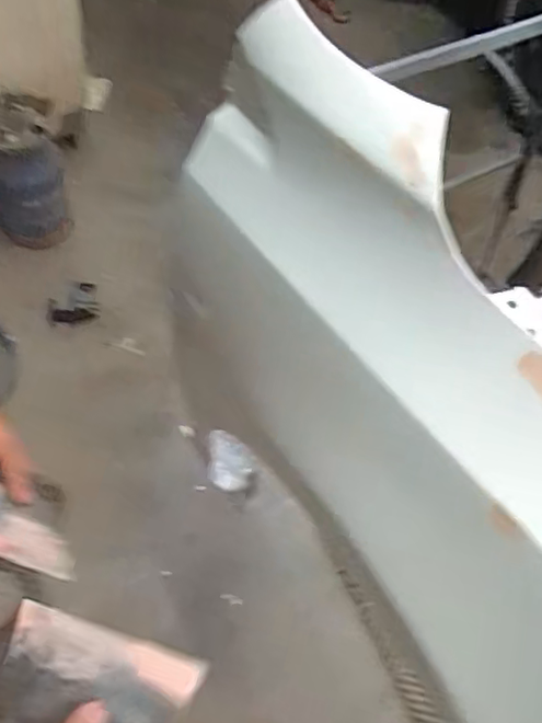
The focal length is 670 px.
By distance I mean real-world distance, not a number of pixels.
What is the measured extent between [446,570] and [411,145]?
0.361m

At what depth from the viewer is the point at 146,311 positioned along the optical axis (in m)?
1.677

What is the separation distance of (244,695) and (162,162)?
56.66 inches

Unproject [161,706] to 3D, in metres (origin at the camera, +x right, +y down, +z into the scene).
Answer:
(-0.081, 0.250, 0.479)

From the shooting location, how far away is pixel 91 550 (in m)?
1.402

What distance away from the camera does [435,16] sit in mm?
2449

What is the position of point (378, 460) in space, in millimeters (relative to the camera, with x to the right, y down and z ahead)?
(92, 88, 610)

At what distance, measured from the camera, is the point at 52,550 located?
609 mm

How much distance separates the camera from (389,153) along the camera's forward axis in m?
0.598

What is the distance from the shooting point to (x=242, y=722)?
4.179 ft

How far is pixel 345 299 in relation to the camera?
66.4cm

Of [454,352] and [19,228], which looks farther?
[19,228]

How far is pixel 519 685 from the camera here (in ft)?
1.800

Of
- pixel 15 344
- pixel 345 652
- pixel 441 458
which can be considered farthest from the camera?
pixel 15 344

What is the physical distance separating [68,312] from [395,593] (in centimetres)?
128.3

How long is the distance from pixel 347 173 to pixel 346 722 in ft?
3.524

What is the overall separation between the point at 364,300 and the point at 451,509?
205 millimetres

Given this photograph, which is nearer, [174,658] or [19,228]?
[174,658]

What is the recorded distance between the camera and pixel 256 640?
1.350m

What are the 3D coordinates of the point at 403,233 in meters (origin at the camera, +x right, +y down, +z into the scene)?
(0.114, -0.113, 0.607)

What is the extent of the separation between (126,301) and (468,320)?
4.102 ft

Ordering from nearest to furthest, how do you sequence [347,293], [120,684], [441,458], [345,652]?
[120,684]
[441,458]
[347,293]
[345,652]
